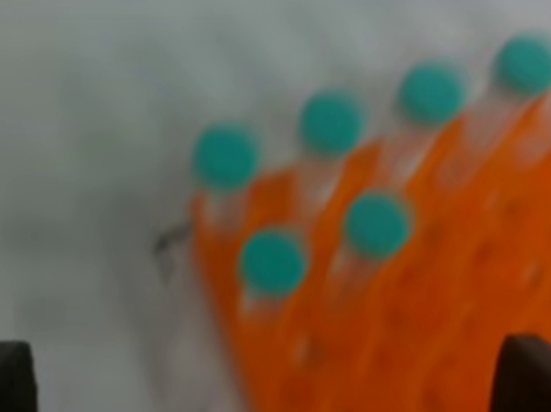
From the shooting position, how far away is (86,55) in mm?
412

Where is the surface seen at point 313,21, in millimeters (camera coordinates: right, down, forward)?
(21, -99, 453)

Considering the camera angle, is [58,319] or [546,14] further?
[546,14]

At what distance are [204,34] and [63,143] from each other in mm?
99

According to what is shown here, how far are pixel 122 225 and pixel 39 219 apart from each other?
3.5 cm

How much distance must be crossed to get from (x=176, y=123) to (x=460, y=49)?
0.539 ft

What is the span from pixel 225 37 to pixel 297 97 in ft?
0.164

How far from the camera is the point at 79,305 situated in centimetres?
34.4

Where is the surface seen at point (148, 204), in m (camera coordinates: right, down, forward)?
(-0.056, -0.001, 0.372)

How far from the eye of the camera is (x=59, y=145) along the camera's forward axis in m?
0.382

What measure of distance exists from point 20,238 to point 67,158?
0.045m

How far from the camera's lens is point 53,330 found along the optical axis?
337mm

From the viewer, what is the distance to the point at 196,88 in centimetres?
41.5

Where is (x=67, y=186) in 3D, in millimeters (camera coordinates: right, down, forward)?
(-92, -9, 372)

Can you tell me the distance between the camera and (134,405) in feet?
1.068

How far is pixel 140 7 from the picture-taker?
0.434 metres

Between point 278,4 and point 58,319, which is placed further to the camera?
point 278,4

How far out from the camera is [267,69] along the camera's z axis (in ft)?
1.414

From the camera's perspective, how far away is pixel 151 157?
1.270ft

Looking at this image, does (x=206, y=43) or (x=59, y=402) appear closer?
(x=59, y=402)

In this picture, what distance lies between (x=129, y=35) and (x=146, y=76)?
2.7cm
